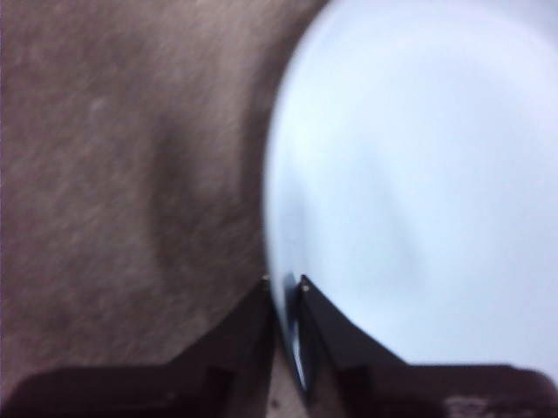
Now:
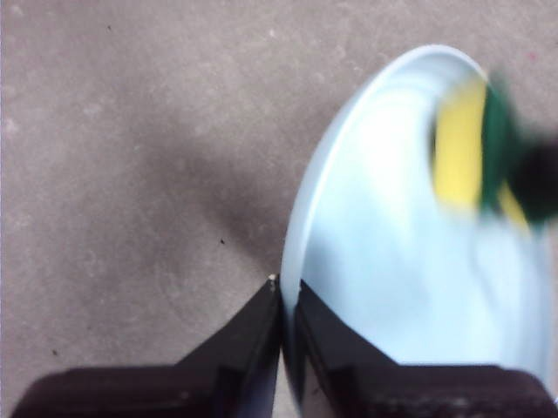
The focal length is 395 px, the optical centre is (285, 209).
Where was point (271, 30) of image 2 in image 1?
out of view
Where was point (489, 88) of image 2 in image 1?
out of view
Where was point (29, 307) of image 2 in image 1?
out of view
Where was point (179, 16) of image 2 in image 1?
out of view
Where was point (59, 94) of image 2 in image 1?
out of view
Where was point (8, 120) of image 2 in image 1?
out of view
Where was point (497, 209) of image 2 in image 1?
out of view
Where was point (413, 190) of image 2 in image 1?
out of view
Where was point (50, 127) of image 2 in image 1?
out of view
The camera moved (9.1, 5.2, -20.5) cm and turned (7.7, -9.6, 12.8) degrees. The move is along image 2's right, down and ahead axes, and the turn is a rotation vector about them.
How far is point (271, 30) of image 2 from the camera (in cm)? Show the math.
Same point in image 1: out of view, so can't triangulate
Depth by eye ≈ 40.6 cm
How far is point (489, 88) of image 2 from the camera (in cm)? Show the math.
Same point in image 1: out of view, so can't triangulate
Depth by eye ≈ 18.4 cm
